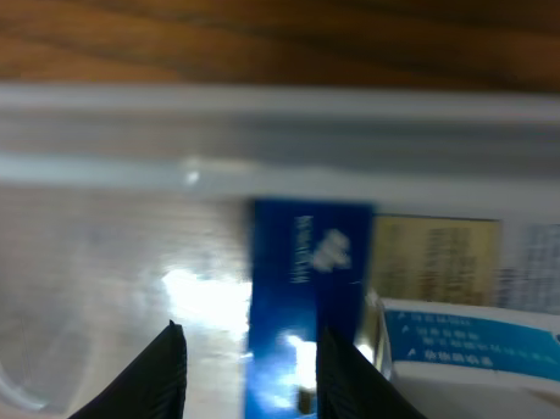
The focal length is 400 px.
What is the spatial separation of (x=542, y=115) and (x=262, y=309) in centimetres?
9.6

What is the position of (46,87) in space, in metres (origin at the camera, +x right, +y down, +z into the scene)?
(-0.076, -0.040, 0.123)

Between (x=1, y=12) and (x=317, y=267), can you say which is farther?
(x=1, y=12)

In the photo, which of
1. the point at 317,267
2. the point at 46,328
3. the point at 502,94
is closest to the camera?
the point at 317,267

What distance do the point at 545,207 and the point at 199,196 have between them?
0.314 ft

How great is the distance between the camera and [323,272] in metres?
0.10

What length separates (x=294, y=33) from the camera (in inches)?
4.54

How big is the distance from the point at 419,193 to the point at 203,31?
0.267ft

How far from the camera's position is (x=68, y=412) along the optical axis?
0.15 metres

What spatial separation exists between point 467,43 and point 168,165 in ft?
0.31

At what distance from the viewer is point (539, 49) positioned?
0.11 meters

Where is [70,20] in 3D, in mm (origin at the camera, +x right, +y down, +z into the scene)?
(-65, -59, 118)

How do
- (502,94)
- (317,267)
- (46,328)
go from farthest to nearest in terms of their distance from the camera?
(46,328)
(502,94)
(317,267)

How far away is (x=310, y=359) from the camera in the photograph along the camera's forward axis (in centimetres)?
10.1

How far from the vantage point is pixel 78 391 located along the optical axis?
148mm

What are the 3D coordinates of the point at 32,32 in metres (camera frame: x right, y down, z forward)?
(-0.078, -0.056, 0.119)

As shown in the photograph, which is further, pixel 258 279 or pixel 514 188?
pixel 514 188

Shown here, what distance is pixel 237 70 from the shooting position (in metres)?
0.12

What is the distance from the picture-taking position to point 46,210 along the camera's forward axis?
132 millimetres

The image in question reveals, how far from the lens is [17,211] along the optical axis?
0.13m

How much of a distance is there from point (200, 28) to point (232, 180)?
0.153 ft

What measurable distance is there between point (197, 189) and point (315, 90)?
0.157 feet
